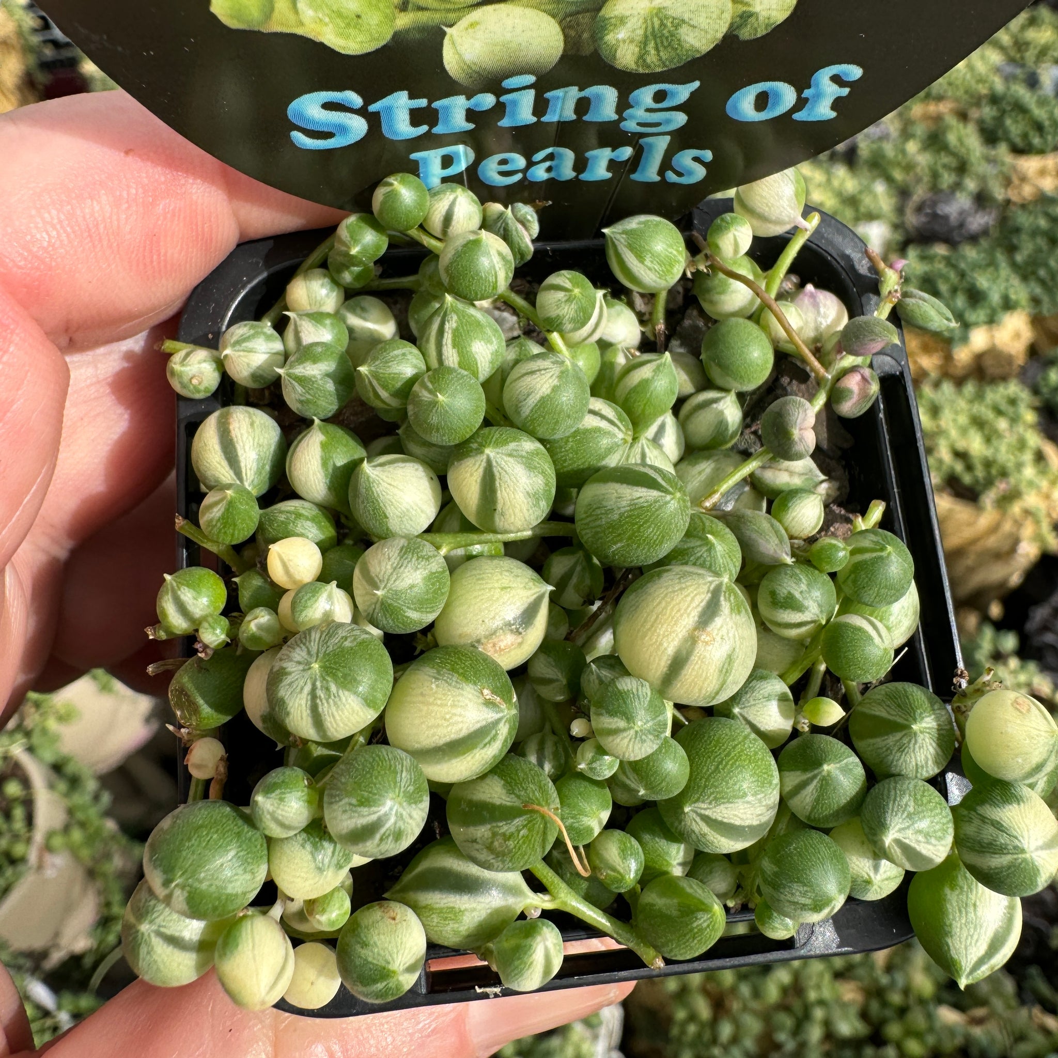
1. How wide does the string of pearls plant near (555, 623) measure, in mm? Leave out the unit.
73
